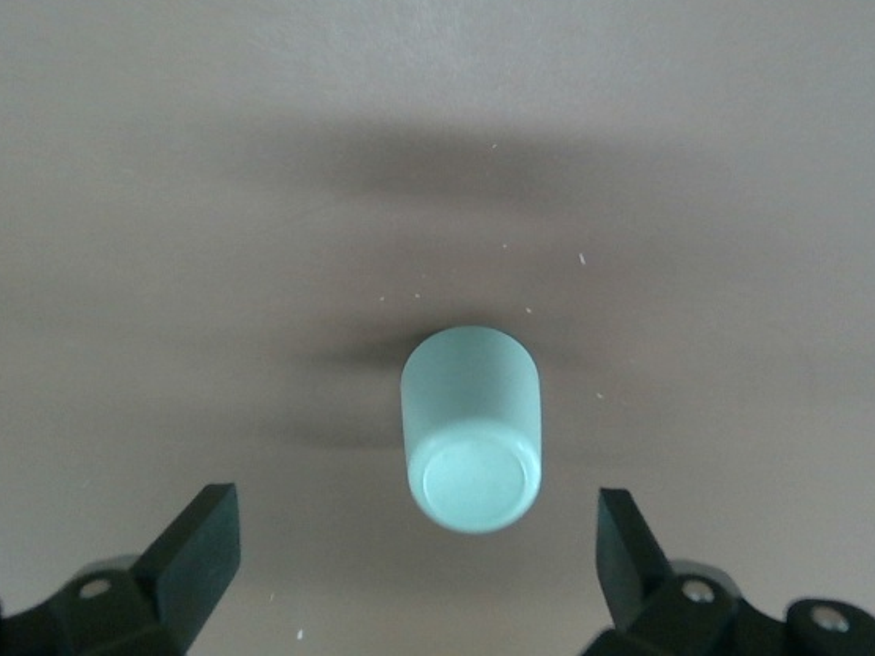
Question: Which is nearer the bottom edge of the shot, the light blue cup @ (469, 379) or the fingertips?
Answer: the fingertips

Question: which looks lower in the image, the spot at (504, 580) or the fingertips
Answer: the spot at (504, 580)

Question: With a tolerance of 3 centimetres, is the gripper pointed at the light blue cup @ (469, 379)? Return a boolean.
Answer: true

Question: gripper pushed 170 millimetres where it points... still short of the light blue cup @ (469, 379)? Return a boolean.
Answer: false

